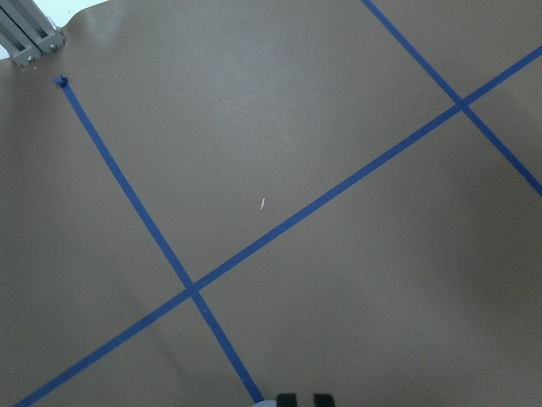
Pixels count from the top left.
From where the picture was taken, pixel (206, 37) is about 52.6 centimeters away.
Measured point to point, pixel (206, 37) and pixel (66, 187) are 26.2 centimeters apart.
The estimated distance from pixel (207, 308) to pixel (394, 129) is 30.4 centimeters.
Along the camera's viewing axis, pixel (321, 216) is 45.4 centimeters out.
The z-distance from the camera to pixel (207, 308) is 43.2 centimeters.
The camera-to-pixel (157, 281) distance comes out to 44.2 centimeters.
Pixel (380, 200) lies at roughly 45.6 centimeters from the camera.
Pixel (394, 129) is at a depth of 48.0 centimeters.
